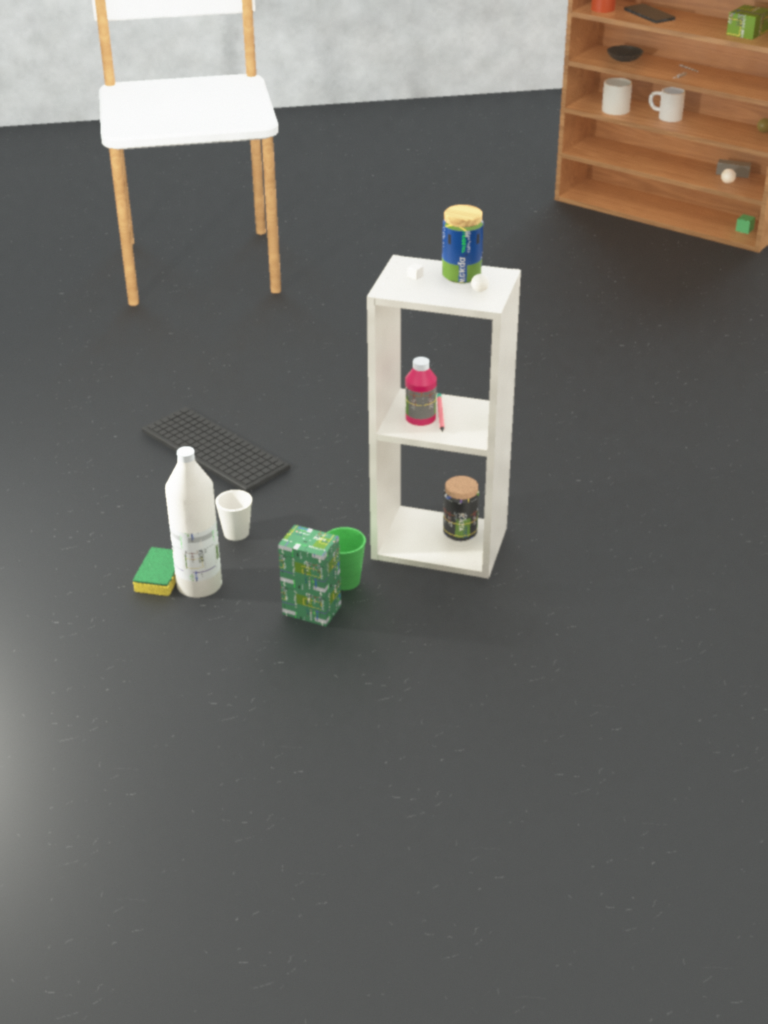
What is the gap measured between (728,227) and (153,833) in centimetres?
264.3

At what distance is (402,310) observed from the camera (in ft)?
12.198

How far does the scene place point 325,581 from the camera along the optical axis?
2.621 meters

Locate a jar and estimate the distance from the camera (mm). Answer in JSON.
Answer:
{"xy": [460, 508], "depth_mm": 2818}

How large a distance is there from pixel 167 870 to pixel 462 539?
3.165 feet

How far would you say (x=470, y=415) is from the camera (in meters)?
2.724

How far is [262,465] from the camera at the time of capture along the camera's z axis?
10.161ft

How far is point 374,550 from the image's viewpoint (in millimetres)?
2835

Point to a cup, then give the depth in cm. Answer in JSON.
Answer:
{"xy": [350, 556], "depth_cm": 270.9}

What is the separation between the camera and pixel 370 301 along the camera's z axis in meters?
2.512

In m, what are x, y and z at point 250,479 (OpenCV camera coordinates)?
(-0.288, -0.070, 3.055)

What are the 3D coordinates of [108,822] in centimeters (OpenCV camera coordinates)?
(-44.6, 50.2, 228.8)

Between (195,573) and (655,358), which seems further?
(655,358)

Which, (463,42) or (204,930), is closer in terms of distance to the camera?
(204,930)

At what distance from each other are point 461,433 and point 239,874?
93.2cm

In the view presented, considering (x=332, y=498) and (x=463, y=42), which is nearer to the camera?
(x=332, y=498)

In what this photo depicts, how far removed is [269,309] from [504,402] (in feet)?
4.090

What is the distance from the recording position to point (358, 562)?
273.5 cm

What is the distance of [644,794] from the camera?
233.0 centimetres
